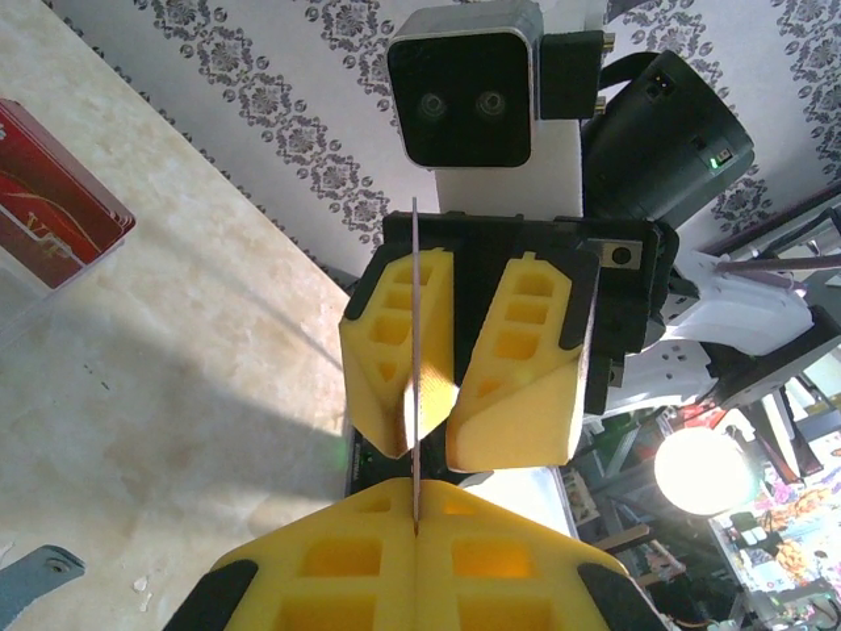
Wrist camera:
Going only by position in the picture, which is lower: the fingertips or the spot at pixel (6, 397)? The fingertips are lower in the picture.
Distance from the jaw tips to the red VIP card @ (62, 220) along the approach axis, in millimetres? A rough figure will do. Estimated 208 millimetres.
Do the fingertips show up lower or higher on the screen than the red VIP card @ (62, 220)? In the photo, the fingertips appear lower than the red VIP card @ (62, 220).
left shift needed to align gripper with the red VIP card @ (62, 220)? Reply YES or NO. YES
